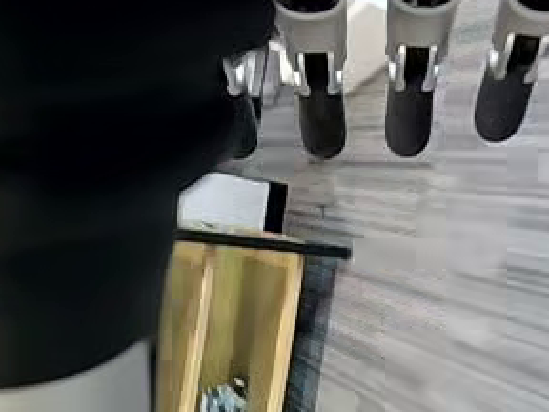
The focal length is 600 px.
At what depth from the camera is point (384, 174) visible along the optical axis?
3.391ft

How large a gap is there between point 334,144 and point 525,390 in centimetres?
66.5

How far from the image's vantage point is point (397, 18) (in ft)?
0.46

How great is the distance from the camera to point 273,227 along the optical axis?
1.32 metres

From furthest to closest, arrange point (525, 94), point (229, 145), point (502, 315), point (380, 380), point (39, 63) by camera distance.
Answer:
1. point (380, 380)
2. point (502, 315)
3. point (525, 94)
4. point (229, 145)
5. point (39, 63)

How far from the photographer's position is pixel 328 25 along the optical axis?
0.447 feet

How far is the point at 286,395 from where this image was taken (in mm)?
1194

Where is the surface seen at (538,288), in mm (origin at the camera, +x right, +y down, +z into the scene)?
(337, 106, 732)

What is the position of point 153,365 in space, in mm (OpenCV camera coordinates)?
(-13, 17, 63)

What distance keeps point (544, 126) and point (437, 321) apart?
0.31 metres

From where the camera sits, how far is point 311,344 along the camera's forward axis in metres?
1.15

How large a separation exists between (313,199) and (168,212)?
1.16 m

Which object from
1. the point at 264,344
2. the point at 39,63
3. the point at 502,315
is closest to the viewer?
the point at 39,63

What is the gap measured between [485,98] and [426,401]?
78.6 cm

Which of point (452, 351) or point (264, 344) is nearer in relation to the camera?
point (452, 351)

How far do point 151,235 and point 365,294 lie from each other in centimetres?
99.8

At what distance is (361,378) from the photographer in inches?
39.41

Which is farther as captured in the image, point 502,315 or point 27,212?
point 502,315

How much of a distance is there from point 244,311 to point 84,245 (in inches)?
45.48

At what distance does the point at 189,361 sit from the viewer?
3.214 feet

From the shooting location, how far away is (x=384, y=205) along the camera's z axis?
3.351 ft

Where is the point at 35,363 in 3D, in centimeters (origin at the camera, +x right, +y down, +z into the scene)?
(-2.0, 1.3, 4.9)
